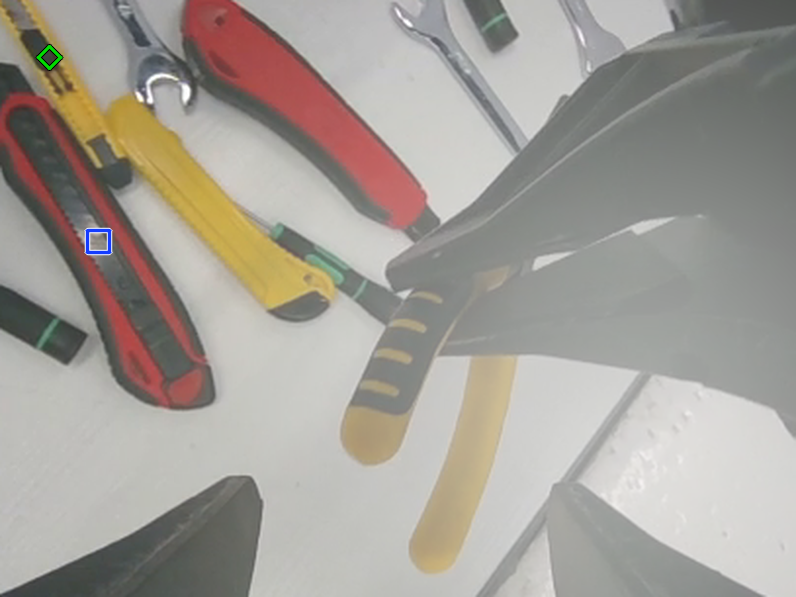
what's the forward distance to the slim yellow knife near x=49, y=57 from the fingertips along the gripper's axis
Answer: 8.9 in
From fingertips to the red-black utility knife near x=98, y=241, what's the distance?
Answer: 9.0 in
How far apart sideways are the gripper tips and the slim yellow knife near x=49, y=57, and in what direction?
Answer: left by 6.0 in
